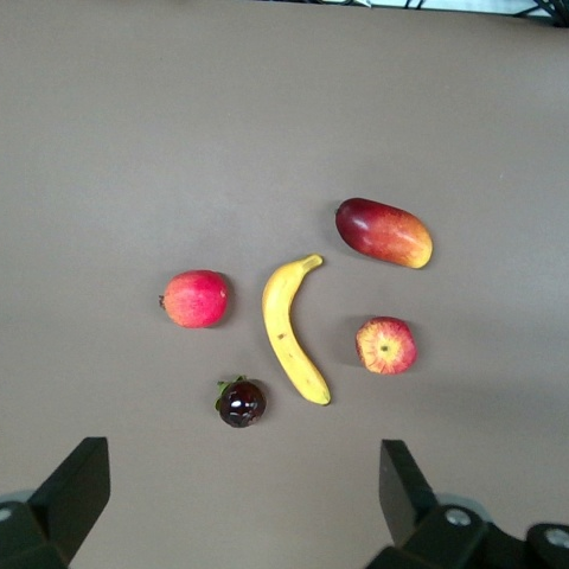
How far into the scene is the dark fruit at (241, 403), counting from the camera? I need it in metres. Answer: 0.573 metres
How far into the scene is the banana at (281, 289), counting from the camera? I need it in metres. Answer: 0.565 metres
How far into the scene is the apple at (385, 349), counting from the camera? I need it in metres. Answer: 0.528 metres
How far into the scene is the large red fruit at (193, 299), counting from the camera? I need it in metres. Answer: 0.552 metres
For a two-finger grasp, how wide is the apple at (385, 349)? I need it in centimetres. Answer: 6.7 centimetres
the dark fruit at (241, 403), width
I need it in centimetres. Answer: 5.9 centimetres
